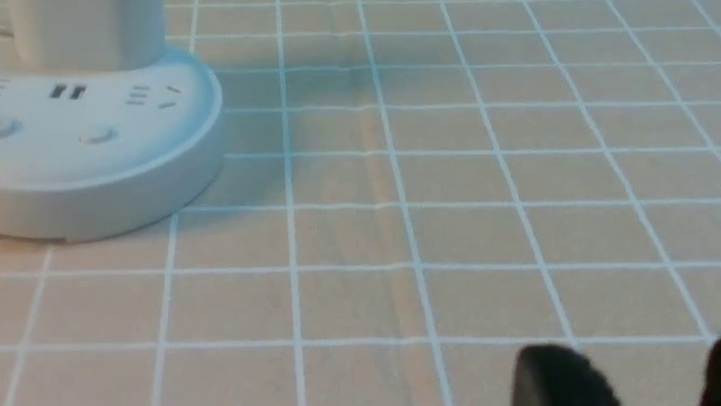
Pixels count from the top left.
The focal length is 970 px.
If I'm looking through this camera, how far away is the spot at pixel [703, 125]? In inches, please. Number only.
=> 18.7
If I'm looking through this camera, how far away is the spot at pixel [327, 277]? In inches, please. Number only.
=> 14.8
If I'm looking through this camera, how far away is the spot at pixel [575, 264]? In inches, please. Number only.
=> 15.3
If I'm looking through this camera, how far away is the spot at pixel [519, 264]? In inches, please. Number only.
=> 15.3
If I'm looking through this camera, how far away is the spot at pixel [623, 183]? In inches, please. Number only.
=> 17.1
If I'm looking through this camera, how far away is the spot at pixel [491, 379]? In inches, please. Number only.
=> 13.3
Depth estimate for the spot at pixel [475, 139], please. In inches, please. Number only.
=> 18.0
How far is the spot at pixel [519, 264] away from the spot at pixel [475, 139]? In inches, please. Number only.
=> 3.5
